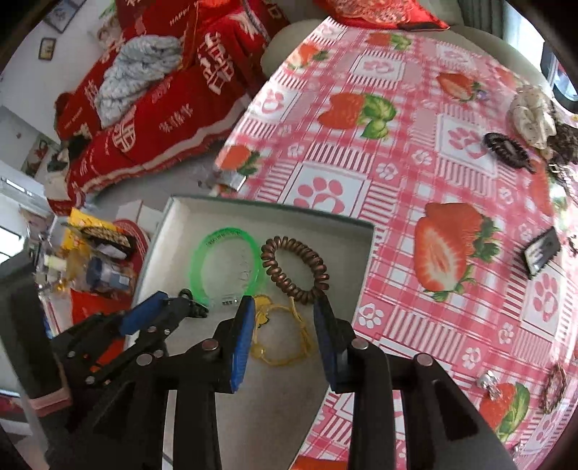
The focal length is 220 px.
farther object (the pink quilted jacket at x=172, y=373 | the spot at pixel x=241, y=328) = Not in the image.
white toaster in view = NO.
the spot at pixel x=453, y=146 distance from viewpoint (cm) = 16
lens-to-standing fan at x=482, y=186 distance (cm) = Standing fan not visible.
